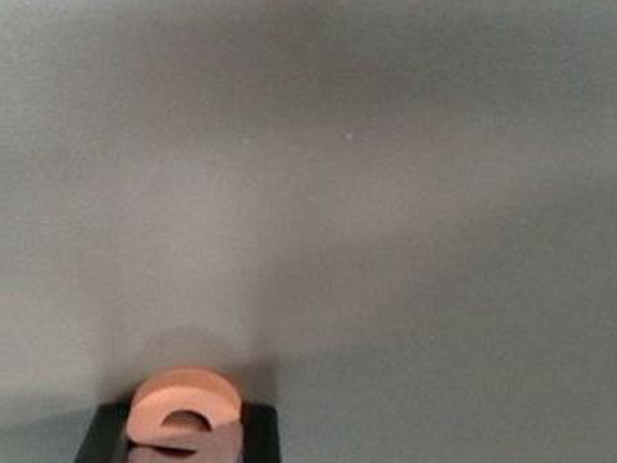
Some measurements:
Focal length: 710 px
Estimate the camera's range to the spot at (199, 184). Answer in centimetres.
13.8 cm.
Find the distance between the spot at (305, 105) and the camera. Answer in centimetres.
Its depth is about 13.5 cm.
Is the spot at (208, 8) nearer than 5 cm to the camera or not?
no
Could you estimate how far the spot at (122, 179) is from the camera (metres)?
0.136 m, roughly.
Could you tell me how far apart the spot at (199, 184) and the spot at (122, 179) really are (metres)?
That's roughly 0.015 m.
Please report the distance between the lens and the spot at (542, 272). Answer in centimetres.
15.4 cm, roughly.
